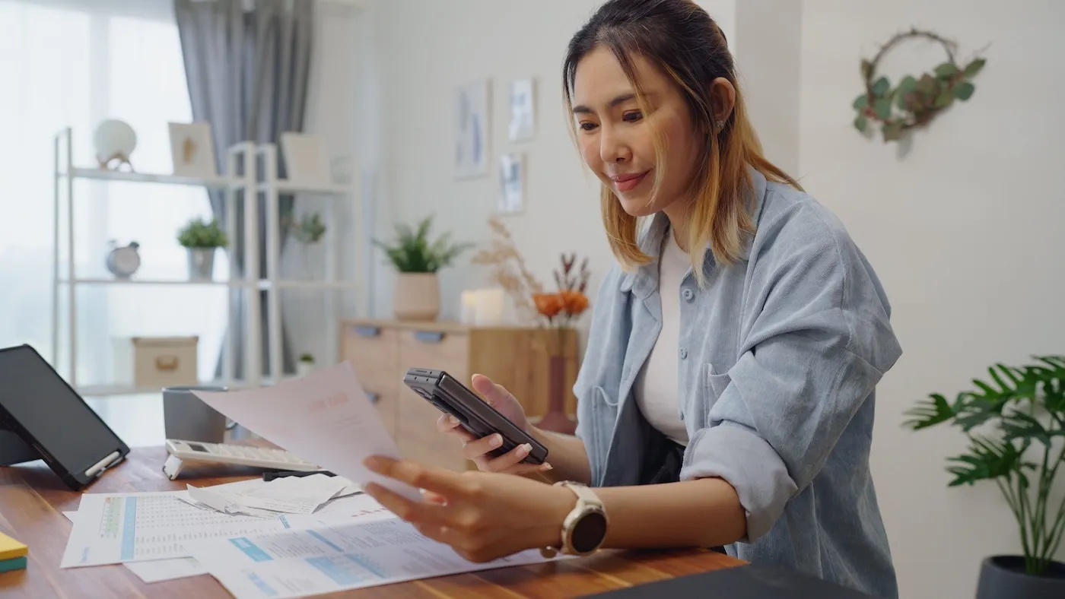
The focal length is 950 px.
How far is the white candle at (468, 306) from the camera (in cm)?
358.2
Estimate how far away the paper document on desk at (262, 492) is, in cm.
120.6
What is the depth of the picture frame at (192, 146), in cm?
419.5
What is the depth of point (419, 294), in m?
3.895
